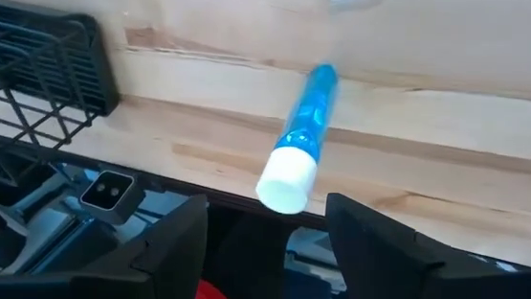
Tell me how the hand must move, in its own frame, to be at the white cap at column 287, row 179.

Right: 0.005m, up: 0.007m, forward: 0.004m

